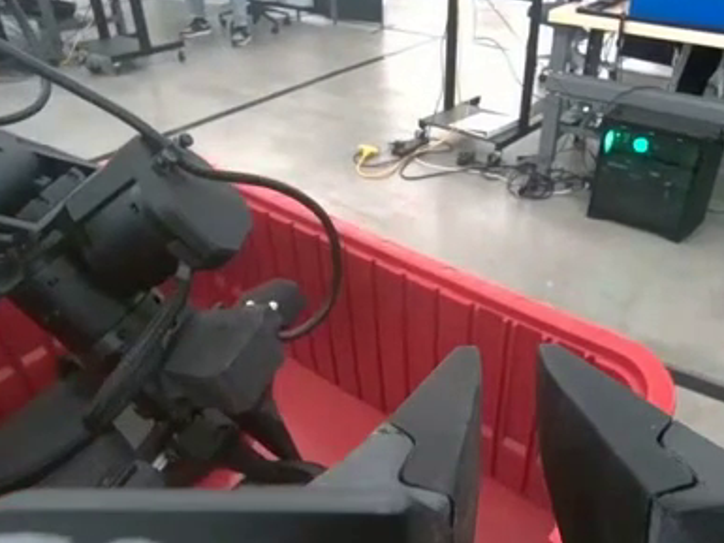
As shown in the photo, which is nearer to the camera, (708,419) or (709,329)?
(708,419)

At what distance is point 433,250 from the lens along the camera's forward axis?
8.772 ft

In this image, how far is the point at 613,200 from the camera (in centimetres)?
277.8

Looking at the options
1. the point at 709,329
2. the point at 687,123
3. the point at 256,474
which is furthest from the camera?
the point at 687,123

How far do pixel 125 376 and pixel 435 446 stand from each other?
32.2cm

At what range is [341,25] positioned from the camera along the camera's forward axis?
611.9cm

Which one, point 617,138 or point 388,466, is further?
point 617,138

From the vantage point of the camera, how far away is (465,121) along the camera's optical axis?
3632 millimetres

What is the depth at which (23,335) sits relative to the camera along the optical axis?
638mm

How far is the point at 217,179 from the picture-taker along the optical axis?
0.352 metres

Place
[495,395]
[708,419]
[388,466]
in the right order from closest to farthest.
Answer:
[388,466]
[495,395]
[708,419]

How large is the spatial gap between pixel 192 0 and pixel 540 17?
341.8cm

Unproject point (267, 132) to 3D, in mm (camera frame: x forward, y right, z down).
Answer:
(3900, -565, -865)

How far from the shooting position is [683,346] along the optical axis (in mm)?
2058

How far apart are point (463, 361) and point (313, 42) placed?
19.669 feet

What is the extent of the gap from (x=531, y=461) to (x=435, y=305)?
0.159m

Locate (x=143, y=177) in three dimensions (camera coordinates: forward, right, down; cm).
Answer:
(32.4, -10.7, -4.7)

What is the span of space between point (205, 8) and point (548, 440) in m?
6.019

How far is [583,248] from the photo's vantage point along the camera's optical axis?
8.644 feet

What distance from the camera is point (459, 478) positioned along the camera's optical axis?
6.2 centimetres

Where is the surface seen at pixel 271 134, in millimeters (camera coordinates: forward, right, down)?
(3900, -542, -854)

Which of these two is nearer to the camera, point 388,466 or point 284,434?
point 388,466

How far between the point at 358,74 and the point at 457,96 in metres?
1.173
